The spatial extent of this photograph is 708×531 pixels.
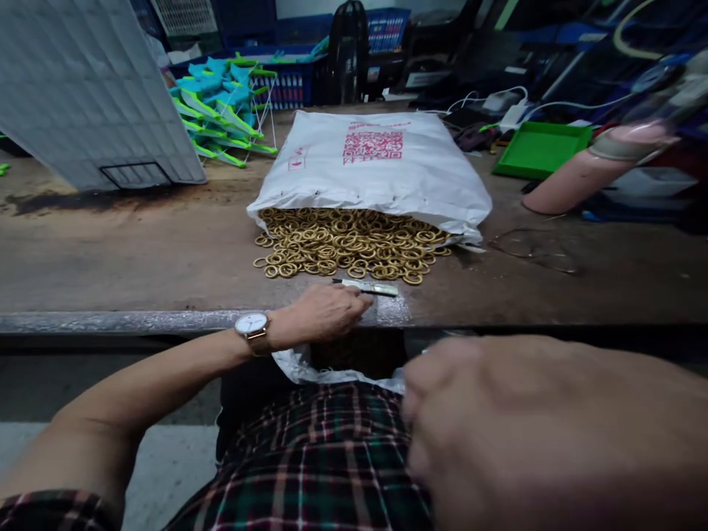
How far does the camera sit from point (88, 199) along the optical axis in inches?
18.13

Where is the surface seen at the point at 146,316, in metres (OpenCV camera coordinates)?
(-0.341, 0.114, 0.304)

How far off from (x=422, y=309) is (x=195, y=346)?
329mm

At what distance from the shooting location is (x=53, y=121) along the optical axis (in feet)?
1.03

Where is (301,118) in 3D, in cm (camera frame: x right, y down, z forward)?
(-19.2, -71.1, 80.4)

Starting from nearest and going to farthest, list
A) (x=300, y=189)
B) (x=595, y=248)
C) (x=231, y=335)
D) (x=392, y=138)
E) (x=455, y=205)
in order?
(x=231, y=335)
(x=300, y=189)
(x=455, y=205)
(x=595, y=248)
(x=392, y=138)

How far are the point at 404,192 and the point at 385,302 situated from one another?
253mm

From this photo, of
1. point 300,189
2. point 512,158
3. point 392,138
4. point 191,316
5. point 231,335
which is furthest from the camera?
point 512,158

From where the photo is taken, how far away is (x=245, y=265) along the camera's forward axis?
395 mm

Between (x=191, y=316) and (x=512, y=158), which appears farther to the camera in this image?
(x=512, y=158)

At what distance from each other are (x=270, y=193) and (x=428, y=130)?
0.67m

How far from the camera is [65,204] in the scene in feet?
1.44

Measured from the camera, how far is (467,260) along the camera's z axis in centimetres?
48.2

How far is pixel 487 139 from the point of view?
2.468 feet

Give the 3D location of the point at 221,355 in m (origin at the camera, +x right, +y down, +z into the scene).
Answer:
(-0.118, 0.108, 0.183)

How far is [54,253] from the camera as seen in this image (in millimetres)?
340

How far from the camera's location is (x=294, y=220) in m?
0.46

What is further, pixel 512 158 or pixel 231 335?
pixel 512 158

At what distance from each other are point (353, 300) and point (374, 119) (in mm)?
928

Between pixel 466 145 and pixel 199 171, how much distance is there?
2.430ft

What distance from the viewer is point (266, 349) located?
0.20 meters

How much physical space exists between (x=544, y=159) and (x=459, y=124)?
11.90 inches

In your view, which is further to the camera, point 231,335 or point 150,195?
point 150,195
